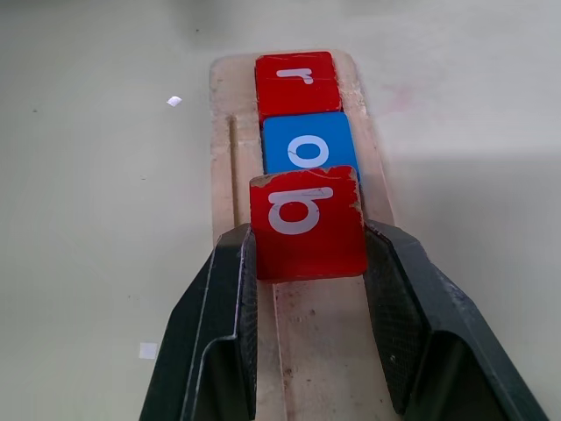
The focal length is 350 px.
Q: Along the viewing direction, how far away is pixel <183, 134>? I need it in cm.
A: 13.5 centimeters
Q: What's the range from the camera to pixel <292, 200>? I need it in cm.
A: 9.8 centimeters
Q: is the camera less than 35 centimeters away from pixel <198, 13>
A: yes
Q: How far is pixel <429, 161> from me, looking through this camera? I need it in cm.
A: 12.7 centimeters
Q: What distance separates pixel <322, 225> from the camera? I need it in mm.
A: 94 millimeters
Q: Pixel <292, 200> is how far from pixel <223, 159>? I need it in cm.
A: 4.0 centimeters
